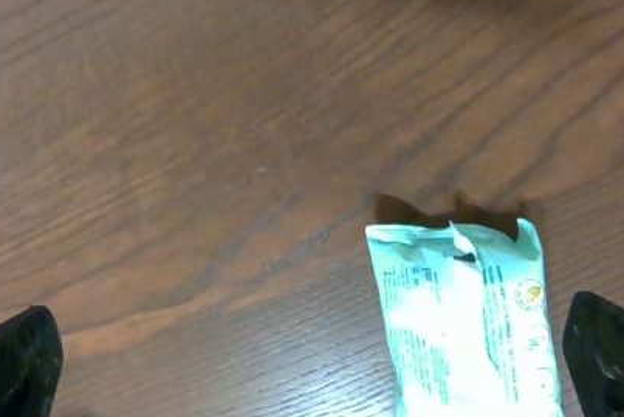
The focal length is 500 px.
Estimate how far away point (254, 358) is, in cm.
27.0
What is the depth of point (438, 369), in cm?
22.3
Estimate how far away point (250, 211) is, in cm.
27.3
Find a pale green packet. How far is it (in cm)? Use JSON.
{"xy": [462, 279], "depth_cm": 21.9}
